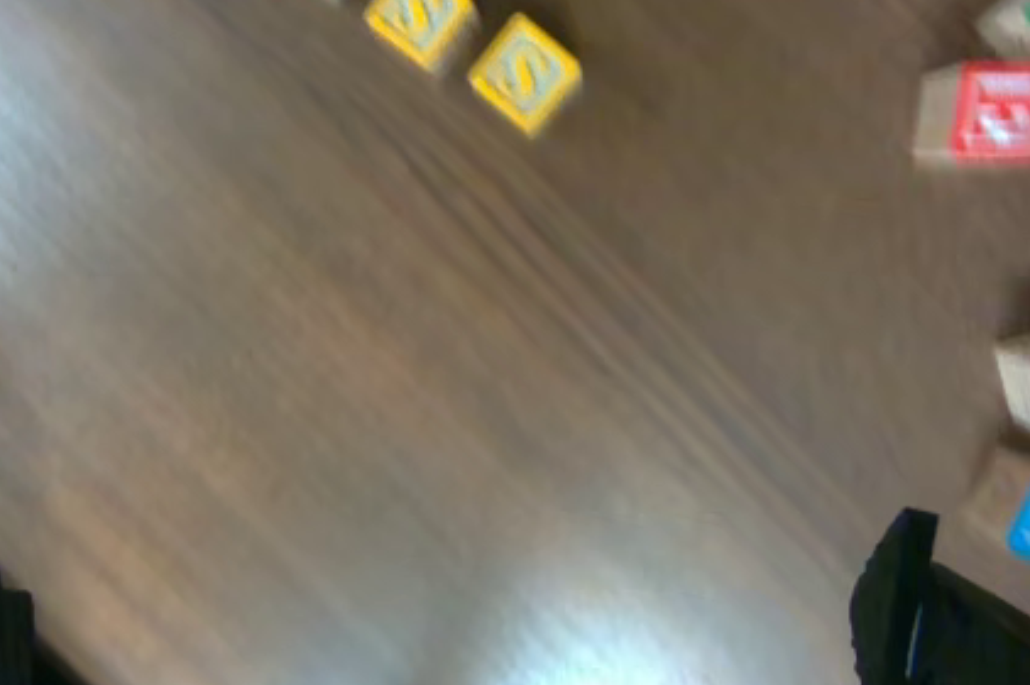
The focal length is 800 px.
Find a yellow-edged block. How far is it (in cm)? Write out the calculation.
Location: (524, 77)
Edges: (493, 47), (561, 104)
Apparent span = √((561 - 493)² + (104 - 47)²) = 89 px
Physical span ≈ 3.3 cm
Depth = focal length × physical span / apparent span = 800 × 3.3 / 89 = 29.7 cm
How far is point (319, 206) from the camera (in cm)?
35.0
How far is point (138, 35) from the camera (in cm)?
35.3
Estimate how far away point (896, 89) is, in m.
0.30
